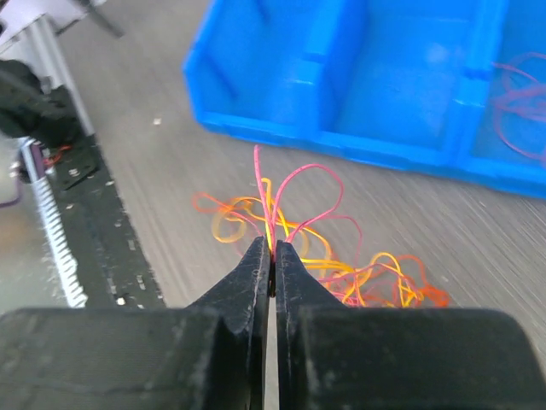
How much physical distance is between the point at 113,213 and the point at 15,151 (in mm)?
255

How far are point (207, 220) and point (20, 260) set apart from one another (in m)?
0.307

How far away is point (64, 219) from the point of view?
55.4 cm

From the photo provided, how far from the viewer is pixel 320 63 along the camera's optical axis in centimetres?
37.4

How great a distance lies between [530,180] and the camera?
1.103ft

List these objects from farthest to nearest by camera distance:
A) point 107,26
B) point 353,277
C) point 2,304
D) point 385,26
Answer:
1. point 107,26
2. point 2,304
3. point 385,26
4. point 353,277

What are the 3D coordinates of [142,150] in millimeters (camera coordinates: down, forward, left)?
(-81, 555, 196)

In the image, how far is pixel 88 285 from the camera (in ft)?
1.658

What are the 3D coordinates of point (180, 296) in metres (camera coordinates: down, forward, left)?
(0.115, 0.463, 0.116)

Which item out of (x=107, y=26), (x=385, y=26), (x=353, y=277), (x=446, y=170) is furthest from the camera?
(x=107, y=26)

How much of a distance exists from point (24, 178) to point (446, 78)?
651 mm

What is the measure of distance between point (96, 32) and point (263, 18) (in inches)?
13.48

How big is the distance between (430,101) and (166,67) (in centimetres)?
40.2

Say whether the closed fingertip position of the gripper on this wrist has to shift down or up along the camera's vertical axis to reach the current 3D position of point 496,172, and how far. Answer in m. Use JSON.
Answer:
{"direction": "up", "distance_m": 0.049}

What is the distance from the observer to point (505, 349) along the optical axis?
1.25 inches

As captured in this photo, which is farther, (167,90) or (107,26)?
(107,26)

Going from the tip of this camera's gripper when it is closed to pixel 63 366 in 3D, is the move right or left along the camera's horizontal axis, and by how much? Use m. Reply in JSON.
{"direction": "left", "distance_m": 0.018}

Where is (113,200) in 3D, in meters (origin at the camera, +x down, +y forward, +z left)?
(-0.007, 0.542, 0.233)

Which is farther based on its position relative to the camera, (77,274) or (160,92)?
(160,92)

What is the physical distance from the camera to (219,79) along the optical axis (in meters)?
0.476

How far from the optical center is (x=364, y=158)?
1.348ft

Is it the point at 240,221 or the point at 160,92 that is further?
the point at 160,92

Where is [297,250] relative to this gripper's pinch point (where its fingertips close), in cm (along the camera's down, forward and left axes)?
(3.7, 28.7, -2.9)

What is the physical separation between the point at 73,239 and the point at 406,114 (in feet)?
1.600

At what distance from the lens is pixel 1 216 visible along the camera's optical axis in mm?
598

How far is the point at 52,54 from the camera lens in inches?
27.28

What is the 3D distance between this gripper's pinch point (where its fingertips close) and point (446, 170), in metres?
0.288
